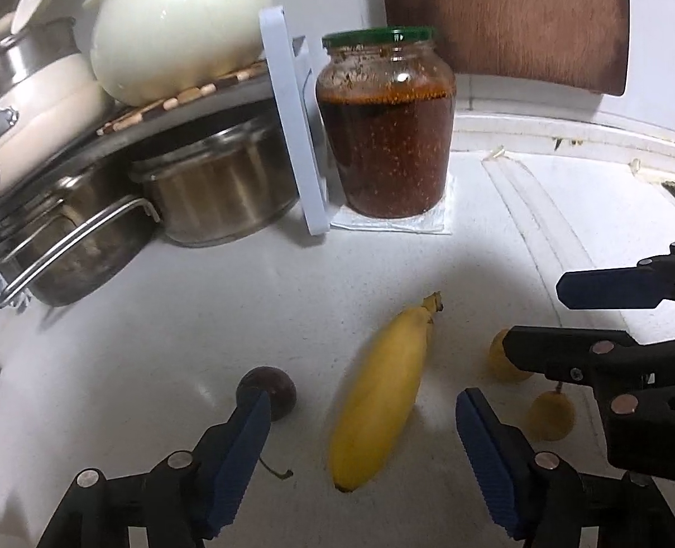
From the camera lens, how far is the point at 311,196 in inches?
8.52

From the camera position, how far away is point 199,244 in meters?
0.28

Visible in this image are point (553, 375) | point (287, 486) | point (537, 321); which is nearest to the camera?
point (553, 375)

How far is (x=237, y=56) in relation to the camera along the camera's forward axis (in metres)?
0.21

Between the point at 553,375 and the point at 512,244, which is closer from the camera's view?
the point at 553,375

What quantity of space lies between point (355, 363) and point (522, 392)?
0.09 meters

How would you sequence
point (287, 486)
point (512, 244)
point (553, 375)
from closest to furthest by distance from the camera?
point (553, 375) → point (287, 486) → point (512, 244)

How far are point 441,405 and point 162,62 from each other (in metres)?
0.28

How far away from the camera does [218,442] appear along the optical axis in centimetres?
8.1

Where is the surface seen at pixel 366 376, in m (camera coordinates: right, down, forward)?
(0.012, 0.043, 0.138)

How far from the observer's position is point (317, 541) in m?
0.11

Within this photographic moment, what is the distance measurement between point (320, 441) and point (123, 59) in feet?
0.92

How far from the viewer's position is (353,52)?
0.620 feet

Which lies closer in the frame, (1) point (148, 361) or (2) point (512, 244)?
(1) point (148, 361)

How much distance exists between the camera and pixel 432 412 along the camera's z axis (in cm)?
14.6

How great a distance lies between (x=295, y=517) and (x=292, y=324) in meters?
0.11

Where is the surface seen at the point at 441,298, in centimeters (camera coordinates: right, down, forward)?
(6.2, 1.4, 19.9)

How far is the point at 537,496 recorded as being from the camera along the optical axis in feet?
0.18

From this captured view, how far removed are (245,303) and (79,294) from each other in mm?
200

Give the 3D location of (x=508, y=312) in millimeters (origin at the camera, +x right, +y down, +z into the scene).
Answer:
(100, 21, 182)

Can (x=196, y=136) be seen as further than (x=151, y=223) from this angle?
No

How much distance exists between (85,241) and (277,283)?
192 mm

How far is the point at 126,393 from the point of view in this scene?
0.18 metres
